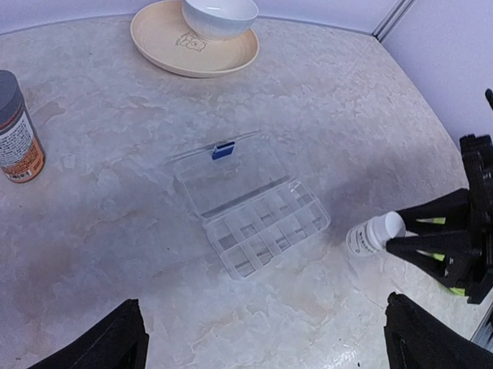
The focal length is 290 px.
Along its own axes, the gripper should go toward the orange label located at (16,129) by 19.7cm left and 4.5cm up.
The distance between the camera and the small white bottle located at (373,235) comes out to 25.4cm.
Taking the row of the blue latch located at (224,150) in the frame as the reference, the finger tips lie below it.
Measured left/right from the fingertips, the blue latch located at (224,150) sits 4.2cm left.
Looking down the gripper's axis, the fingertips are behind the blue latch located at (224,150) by 23.5cm.
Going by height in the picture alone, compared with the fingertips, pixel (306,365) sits lower.
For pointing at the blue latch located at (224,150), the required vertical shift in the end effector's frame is down.
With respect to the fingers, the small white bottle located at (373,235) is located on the right.
